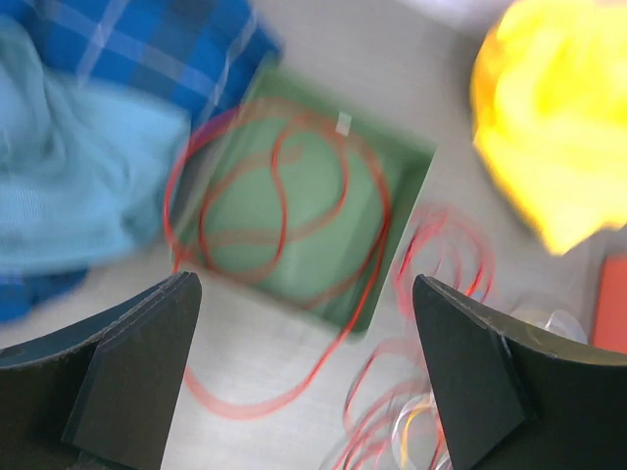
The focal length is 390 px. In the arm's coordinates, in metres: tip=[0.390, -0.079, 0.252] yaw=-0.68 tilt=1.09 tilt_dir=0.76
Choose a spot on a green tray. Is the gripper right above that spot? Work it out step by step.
Green tray: at (318, 259)
Spot straight below the gripper: (249, 300)
Error right in the picture: about 0.068 m
Error up in the picture: about 0.043 m
Picture right, in the arm's axes = (cos(yaw), sin(yaw)) = (cos(-0.68), sin(-0.68)) = (0.778, -0.629)
Picture up, in the arm's axes = (-sin(yaw), cos(yaw)) = (0.629, 0.778)
Move = error right * picture right + error up * picture up = 0.068 * (0.778, -0.629) + 0.043 * (0.629, 0.778) = (0.080, -0.009) m
Goal = tip + move = (0.390, -0.079) + (0.080, -0.009) = (0.470, -0.088) m
Length of the move = sqrt(0.080^2 + (-0.009)^2) = 0.081 m
Lined up (within 0.02 m)? 0.081 >= 0.02, so no
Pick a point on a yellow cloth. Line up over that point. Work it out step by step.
Yellow cloth: at (550, 87)
Spot straight below the gripper: (249, 300)
Error right in the picture: about 0.283 m
Error up in the picture: about 0.212 m
Picture right, in the arm's axes = (cos(yaw), sin(yaw)) = (cos(-0.68), sin(-0.68)) = (0.778, -0.629)
Picture up, in the arm's axes = (-sin(yaw), cos(yaw)) = (0.629, 0.778)
Move = error right * picture right + error up * picture up = 0.283 * (0.778, -0.629) + 0.212 * (0.629, 0.778) = (0.354, -0.013) m
Goal = tip + move = (0.390, -0.079) + (0.354, -0.013) = (0.744, -0.092) m
Length of the move = sqrt(0.354^2 + (-0.013)^2) = 0.354 m
Lined up to begin with (within 0.02 m)? 0.354 >= 0.02, so no
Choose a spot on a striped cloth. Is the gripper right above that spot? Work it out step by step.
Striped cloth: at (192, 53)
Spot straight below the gripper: (249, 300)
Error right in the picture: about -0.064 m
Error up in the picture: about 0.213 m
Picture right, in the arm's axes = (cos(yaw), sin(yaw)) = (cos(-0.68), sin(-0.68)) = (0.778, -0.629)
Picture up, in the arm's axes = (-sin(yaw), cos(yaw)) = (0.629, 0.778)
Move = error right * picture right + error up * picture up = -0.064 * (0.778, -0.629) + 0.213 * (0.629, 0.778) = (0.084, 0.206) m
Goal = tip + move = (0.390, -0.079) + (0.084, 0.206) = (0.474, 0.127) m
Length of the move = sqrt(0.084^2 + 0.206^2) = 0.222 m
Lined up (within 0.02 m)? 0.222 >= 0.02, so no
